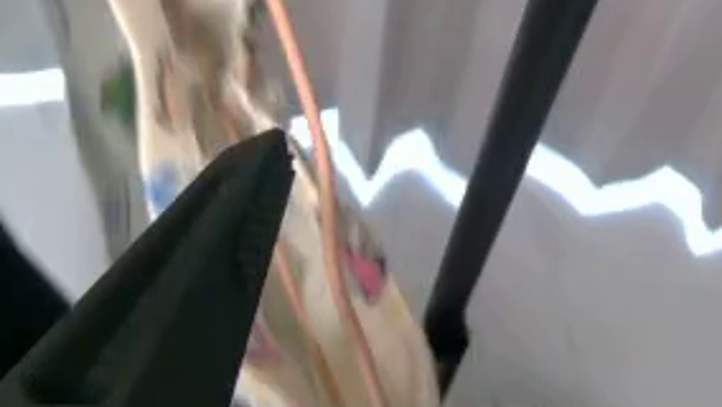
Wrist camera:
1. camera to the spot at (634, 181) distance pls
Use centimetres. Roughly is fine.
It's 136 centimetres away.
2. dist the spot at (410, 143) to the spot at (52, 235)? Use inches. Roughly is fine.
roughly 22 inches
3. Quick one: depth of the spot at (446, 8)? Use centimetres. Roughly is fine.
Roughly 111 centimetres from the viewpoint.
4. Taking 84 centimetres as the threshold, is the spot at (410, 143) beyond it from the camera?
yep
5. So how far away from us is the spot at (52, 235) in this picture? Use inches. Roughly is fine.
I'd estimate 51 inches.
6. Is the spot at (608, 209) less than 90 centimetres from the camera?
nope
